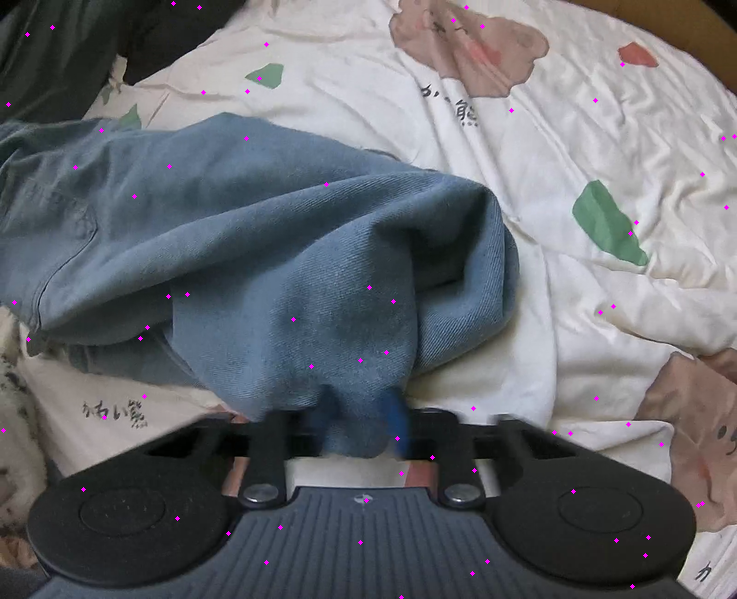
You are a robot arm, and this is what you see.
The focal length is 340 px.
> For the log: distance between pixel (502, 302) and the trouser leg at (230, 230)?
Approx. 0.127 m.
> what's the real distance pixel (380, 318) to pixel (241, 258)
Approx. 0.069 m.
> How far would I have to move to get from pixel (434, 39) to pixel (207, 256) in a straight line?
Approx. 0.299 m.
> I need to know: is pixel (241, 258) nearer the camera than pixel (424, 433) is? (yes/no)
No.
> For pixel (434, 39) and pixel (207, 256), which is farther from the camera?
Pixel (434, 39).
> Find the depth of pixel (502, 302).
Approx. 0.150 m.
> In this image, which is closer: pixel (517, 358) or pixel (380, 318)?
Pixel (380, 318).
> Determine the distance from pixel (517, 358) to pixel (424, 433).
Approx. 0.116 m.
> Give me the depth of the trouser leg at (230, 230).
Approx. 0.136 m.
